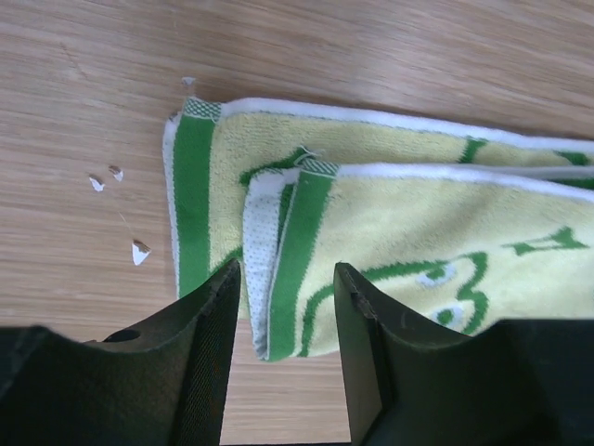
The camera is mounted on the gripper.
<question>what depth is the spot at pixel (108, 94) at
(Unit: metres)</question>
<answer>0.136 metres.</answer>
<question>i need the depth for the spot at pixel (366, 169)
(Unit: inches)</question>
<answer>6.0 inches.</answer>
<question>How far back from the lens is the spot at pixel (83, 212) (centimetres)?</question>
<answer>16.5 centimetres.</answer>
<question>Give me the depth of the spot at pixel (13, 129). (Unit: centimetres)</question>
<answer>14.0 centimetres.</answer>
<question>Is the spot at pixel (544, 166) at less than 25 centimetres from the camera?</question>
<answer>Yep.</answer>
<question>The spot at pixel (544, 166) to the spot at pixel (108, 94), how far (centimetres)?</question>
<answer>19.0 centimetres.</answer>
